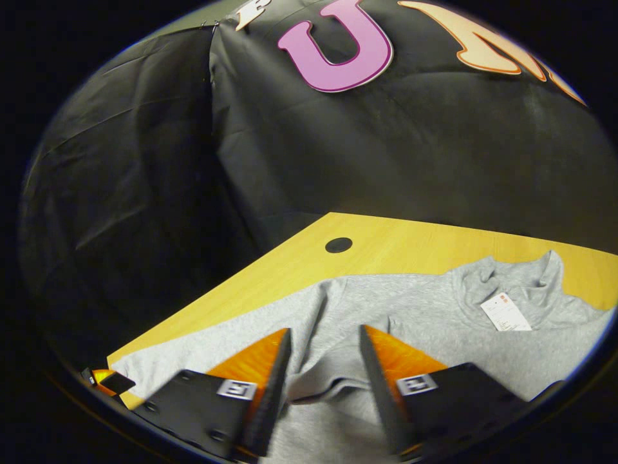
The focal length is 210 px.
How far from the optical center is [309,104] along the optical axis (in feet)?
1.341

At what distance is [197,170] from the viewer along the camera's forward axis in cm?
68.9

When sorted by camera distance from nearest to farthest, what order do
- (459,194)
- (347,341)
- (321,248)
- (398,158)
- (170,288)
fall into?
1. (347,341)
2. (459,194)
3. (398,158)
4. (321,248)
5. (170,288)

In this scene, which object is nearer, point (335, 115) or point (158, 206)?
point (335, 115)

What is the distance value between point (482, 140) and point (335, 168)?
1.132 ft

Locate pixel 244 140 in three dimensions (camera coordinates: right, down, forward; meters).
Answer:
(-0.236, -0.369, 0.644)

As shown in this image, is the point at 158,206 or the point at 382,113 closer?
the point at 382,113

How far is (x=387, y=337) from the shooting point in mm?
106

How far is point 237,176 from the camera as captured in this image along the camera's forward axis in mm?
765

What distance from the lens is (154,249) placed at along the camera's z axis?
609 mm

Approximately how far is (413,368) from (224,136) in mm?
893

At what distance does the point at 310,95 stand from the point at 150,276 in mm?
872

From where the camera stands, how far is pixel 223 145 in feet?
2.372

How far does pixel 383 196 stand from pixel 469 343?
0.382m

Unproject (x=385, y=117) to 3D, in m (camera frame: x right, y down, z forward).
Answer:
(0.140, -0.249, 0.317)

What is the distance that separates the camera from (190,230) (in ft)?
2.276

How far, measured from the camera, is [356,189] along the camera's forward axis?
48.2 cm

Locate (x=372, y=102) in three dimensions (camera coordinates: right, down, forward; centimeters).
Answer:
(11.6, -28.7, 31.3)

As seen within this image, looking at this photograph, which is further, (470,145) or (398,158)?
(398,158)

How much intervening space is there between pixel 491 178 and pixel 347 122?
0.313 metres

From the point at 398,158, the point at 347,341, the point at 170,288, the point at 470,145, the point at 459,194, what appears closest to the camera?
the point at 347,341

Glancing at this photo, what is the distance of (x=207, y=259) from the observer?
759 mm

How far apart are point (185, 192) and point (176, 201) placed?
0.052 metres
